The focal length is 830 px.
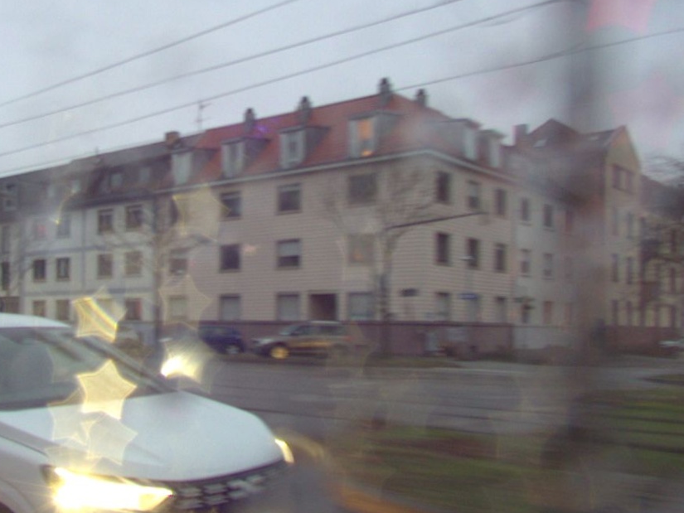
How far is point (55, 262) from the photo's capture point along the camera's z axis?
58.1m

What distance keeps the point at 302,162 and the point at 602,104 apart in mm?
41412

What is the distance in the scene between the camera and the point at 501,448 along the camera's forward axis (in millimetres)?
8864

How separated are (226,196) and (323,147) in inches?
250

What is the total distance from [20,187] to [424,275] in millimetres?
35721

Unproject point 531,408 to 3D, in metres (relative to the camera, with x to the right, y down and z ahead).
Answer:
(2.91, 2.35, 13.97)

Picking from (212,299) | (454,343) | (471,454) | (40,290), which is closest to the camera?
(471,454)

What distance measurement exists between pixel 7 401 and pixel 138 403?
0.88m

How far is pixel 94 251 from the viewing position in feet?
183

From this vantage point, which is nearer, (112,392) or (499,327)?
(112,392)

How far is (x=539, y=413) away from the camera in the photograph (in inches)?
519

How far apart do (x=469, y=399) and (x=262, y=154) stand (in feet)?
122

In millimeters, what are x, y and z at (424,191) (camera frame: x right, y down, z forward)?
(3807, -3075, 42977)

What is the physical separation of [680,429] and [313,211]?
35710mm

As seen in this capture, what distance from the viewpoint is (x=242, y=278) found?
4856 centimetres

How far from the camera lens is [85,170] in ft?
206

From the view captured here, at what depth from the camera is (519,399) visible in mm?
15932

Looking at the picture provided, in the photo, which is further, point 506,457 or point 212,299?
point 212,299

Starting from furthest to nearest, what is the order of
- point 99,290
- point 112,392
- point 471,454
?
point 99,290 → point 471,454 → point 112,392

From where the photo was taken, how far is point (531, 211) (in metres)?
54.6

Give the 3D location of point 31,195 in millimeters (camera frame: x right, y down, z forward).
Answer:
(-24515, -4935, 63054)

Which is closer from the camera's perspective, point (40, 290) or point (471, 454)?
point (471, 454)

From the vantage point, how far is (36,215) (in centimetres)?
5910
